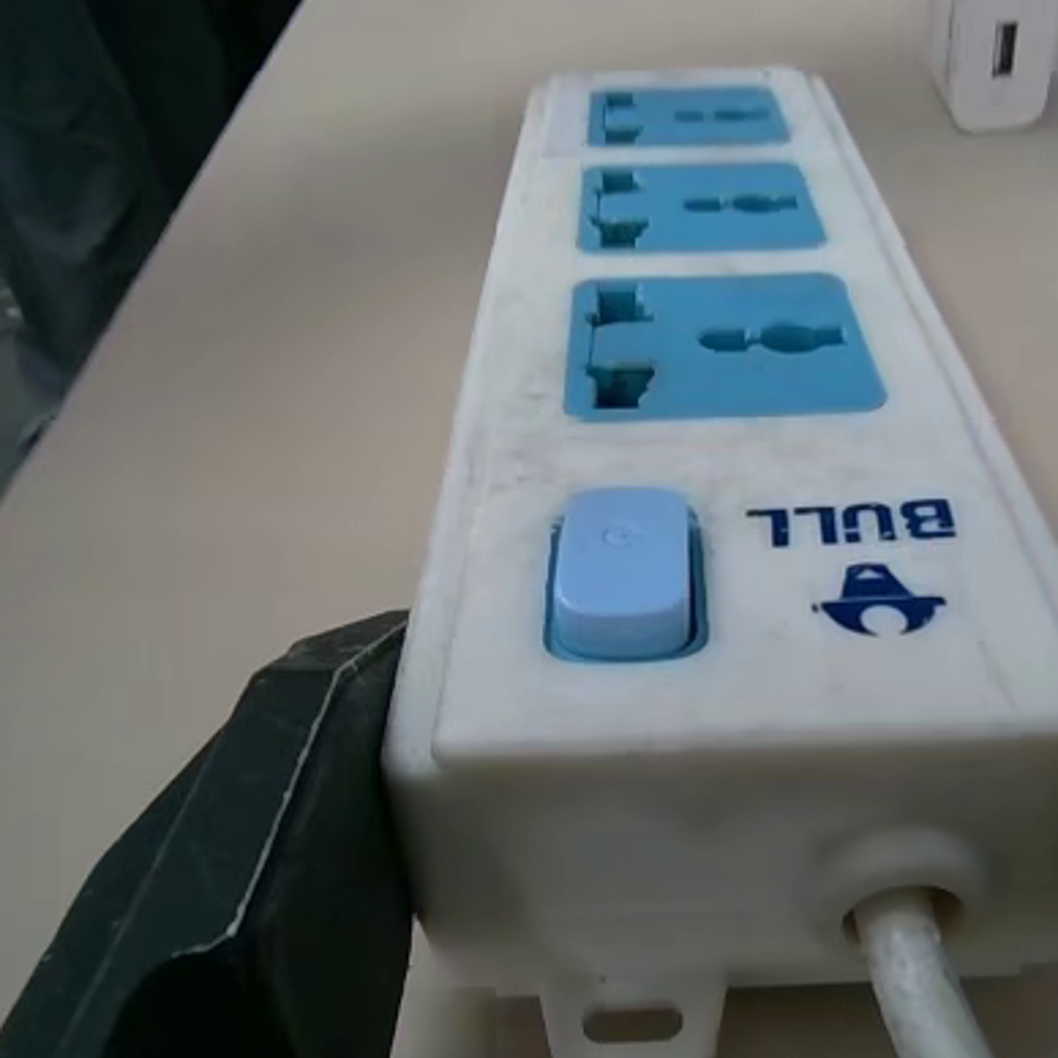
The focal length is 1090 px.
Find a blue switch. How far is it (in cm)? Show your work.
Position in the image: (625, 576)
Opposite edges: (552, 575), (696, 575)
Size in pixels = 696 - 552 = 144 px
Actual size ≈ 1.1 cm
Depth = focal length · actual size / size in pixels = 1090 · 1.1 / 144 = 8.3 cm
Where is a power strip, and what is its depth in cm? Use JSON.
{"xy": [759, 661], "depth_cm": 7.9}
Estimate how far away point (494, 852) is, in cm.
7.7
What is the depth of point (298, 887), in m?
0.063
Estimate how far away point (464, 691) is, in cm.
7.8
